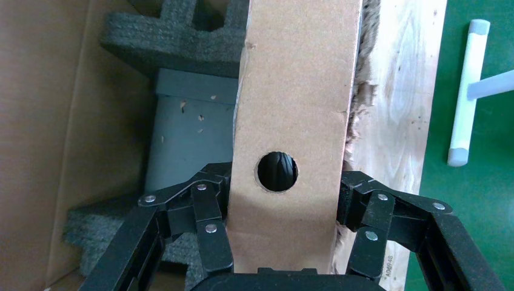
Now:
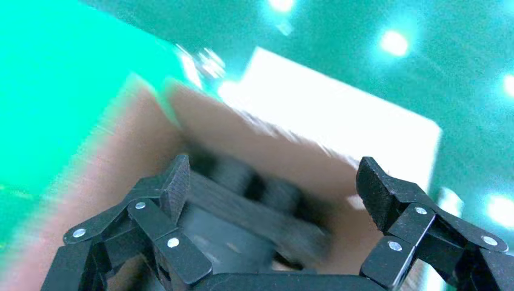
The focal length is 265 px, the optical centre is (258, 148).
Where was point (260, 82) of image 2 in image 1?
out of view
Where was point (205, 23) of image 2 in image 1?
out of view
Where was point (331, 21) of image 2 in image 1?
out of view
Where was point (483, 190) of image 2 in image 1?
out of view
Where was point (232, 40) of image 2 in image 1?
out of view
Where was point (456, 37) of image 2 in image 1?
out of view
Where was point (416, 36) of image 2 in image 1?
out of view
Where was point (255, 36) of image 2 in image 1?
out of view
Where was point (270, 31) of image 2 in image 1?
out of view
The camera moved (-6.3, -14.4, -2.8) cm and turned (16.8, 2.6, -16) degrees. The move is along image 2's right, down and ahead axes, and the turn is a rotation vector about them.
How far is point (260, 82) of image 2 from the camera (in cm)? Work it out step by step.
Same point in image 1: out of view, so can't triangulate
Depth ≈ 48.1 cm
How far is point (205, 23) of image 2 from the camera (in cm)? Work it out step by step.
Same point in image 1: out of view, so can't triangulate
Depth ≈ 50.7 cm
